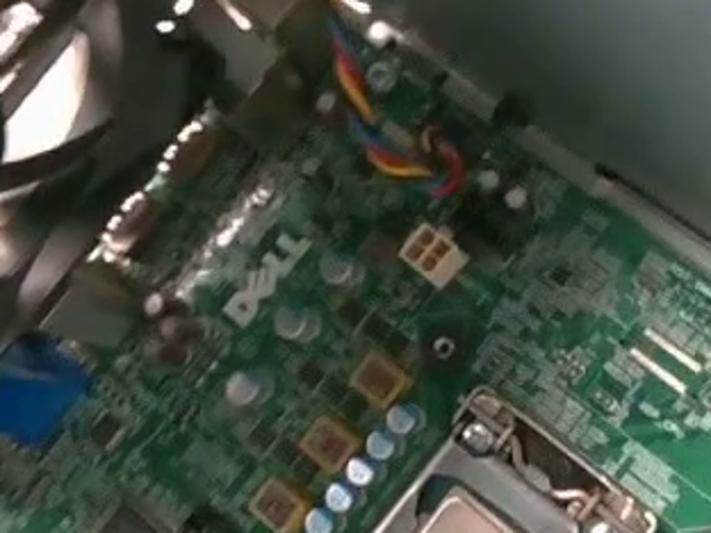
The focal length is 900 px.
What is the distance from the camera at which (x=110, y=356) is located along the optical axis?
23.5cm

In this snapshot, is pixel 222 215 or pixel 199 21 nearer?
pixel 199 21

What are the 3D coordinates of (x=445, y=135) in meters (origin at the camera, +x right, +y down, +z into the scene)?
(0.022, -0.032, 0.220)

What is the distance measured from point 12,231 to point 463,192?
0.318 feet

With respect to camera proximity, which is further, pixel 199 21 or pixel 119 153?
pixel 199 21

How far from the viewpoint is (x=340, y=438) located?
0.207 m

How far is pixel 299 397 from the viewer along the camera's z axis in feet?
0.719

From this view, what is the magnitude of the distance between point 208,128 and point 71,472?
9.1 cm

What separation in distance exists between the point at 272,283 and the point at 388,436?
49mm

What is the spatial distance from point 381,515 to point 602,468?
0.051 metres

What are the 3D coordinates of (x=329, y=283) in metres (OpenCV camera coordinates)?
(-0.006, 0.004, 0.223)

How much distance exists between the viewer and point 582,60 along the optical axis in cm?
16.4

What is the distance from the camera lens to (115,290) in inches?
8.89

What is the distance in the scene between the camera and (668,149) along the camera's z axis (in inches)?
6.76

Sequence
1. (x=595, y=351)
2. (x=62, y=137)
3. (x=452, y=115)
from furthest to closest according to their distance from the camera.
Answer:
(x=452, y=115) > (x=595, y=351) > (x=62, y=137)

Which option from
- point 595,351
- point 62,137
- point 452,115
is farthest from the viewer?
point 452,115

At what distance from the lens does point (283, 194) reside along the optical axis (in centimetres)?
23.1

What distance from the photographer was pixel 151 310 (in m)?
0.222

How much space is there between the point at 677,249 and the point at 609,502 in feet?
0.200

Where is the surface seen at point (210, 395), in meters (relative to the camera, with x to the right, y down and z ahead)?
(-0.034, 0.031, 0.226)

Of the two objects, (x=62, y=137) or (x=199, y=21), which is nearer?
(x=62, y=137)

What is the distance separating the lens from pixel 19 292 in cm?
18.5

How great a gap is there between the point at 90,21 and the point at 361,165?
7.8 cm
